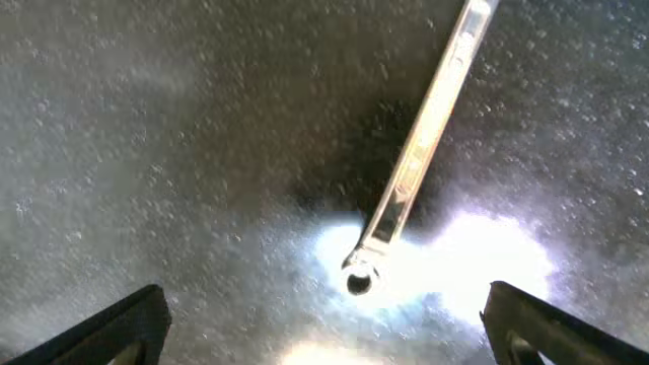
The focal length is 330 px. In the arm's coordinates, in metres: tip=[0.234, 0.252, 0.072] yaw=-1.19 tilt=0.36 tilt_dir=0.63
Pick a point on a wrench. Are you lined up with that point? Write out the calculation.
Wrench: pixel (416, 167)
Going straight down, the gripper lands at: (339, 240)
Offset right in the picture ≈ 0.035 m
Offset up in the picture ≈ 0.037 m
Picture right, in the arm's axes = (cos(yaw), sin(yaw)) = (cos(-1.19), sin(-1.19)) = (0.372, -0.928)
Picture up, in the arm's axes = (-sin(yaw), cos(yaw)) = (0.928, 0.372)
Move = offset right · picture right + offset up · picture up = 0.035 · (0.372, -0.928) + 0.037 · (0.928, 0.372) = (0.047, -0.019) m
Goal = tip + move = (0.234, 0.252) + (0.047, -0.019) = (0.281, 0.233) m
Distance to move = √(0.047² + (-0.019)²) = 0.051 m
Lined up (within 0.02 m)? 0.051 ≥ 0.02, so no
